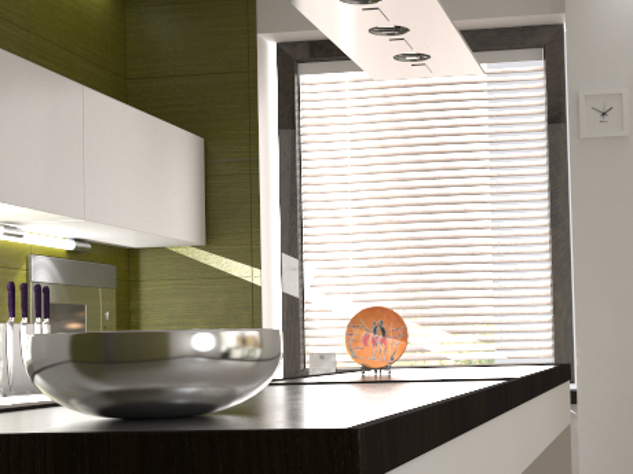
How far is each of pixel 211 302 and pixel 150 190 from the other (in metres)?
0.68

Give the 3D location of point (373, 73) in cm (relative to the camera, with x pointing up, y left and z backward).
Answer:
(47, -16, -350)

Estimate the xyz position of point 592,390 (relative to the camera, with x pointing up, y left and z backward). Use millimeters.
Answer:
(-571, -1020, -4430)

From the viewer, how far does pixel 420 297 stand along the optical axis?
494cm

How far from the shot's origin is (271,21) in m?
5.01

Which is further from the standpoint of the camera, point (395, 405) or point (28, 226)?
point (28, 226)

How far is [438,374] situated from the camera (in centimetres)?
320

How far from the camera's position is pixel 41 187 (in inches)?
146

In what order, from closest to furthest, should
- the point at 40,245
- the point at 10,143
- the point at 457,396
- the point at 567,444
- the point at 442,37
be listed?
the point at 457,396
the point at 442,37
the point at 10,143
the point at 567,444
the point at 40,245

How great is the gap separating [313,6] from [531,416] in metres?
1.06

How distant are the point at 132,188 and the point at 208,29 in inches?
40.2

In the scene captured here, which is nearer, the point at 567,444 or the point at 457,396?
the point at 457,396

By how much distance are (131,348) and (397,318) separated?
211 centimetres

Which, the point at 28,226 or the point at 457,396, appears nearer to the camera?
the point at 457,396

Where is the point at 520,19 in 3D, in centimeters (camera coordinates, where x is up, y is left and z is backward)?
(86, -80, -479)

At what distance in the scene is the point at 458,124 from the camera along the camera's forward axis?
4.97 metres

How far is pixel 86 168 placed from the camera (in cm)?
400

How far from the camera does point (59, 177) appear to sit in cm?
383

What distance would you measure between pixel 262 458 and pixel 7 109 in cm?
259

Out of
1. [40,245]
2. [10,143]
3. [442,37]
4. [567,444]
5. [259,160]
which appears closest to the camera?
[442,37]

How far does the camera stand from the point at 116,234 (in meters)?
4.46

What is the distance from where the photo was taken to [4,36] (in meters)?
4.24

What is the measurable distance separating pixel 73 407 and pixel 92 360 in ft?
0.34
